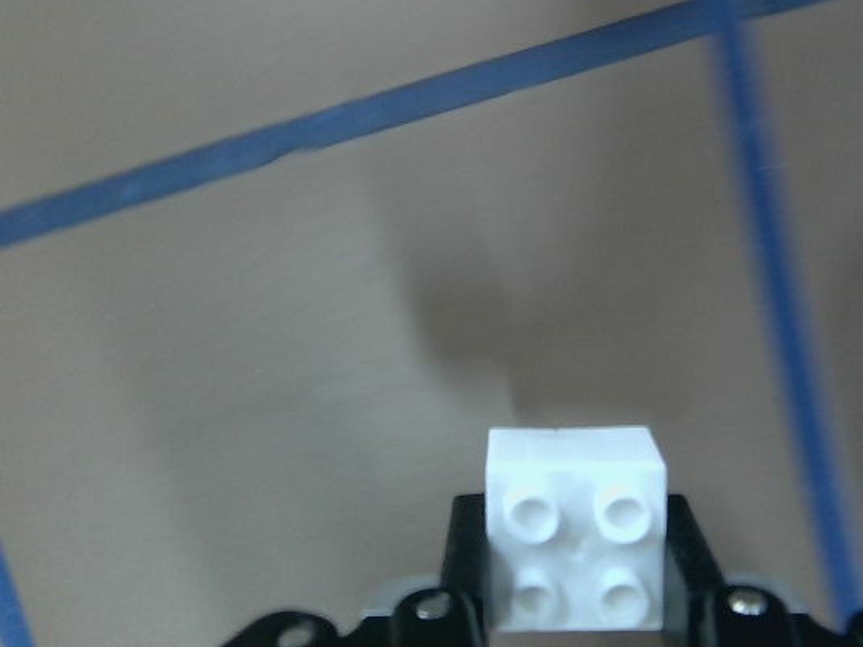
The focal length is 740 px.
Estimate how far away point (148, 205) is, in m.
0.21
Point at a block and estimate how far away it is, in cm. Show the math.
Location: (573, 494)
Opposite edges: (487, 530), (664, 528)
Size in the image = sqrt((664 - 487)^2 + (530 - 528)^2) = 177 px
Real size ≈ 3.4 cm
Depth = focal length * real size / size in the image = 740 * 3.4 / 177 = 14.2 cm
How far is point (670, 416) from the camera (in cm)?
21.7
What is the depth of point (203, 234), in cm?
21.6
